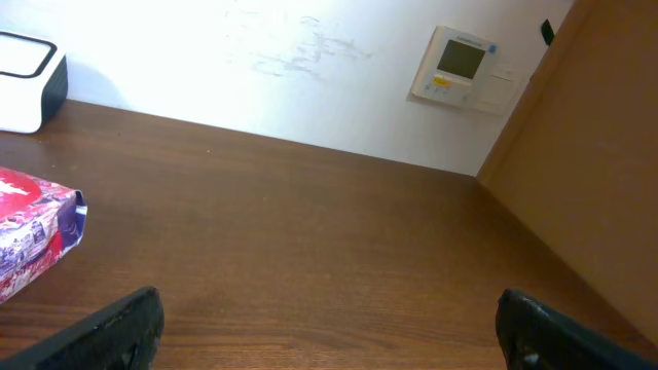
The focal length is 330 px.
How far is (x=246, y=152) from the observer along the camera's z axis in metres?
0.546

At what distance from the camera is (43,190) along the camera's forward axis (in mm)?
264

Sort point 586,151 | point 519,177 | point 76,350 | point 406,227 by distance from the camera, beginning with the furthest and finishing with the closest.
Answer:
point 519,177, point 586,151, point 406,227, point 76,350

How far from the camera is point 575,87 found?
1.938ft

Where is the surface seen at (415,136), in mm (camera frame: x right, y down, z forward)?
(186, -98, 689)

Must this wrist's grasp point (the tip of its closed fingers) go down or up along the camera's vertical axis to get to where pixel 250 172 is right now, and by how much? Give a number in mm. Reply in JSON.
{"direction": "up", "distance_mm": 52}

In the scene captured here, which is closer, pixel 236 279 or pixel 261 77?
pixel 236 279

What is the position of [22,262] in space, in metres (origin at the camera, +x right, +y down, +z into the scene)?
(-0.214, 0.056, 0.233)

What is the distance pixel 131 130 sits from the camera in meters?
0.501

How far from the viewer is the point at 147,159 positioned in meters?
0.446

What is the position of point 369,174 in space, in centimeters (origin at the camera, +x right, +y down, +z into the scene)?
(7.9, -1.7, 60.8)

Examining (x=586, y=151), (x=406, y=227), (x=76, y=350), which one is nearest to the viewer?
(x=76, y=350)

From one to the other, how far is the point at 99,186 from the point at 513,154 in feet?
2.356

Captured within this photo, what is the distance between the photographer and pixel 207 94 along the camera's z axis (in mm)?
570

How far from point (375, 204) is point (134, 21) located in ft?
1.508

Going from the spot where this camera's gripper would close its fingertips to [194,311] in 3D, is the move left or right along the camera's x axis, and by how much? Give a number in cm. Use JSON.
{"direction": "left", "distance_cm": 10.8}

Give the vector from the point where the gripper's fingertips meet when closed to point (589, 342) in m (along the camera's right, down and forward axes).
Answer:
(0.051, -0.004, -0.031)

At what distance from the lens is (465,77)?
25.29 inches

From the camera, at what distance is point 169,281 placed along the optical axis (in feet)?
0.957

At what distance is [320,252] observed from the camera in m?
0.384

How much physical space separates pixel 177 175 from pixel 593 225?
625 millimetres

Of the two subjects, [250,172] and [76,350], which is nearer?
[76,350]

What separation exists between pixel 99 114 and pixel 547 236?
2.535 feet

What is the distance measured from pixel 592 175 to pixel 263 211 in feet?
1.722

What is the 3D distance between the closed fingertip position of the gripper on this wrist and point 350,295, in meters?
0.259

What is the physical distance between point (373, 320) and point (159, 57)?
1.642 ft

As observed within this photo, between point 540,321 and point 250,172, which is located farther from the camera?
point 250,172
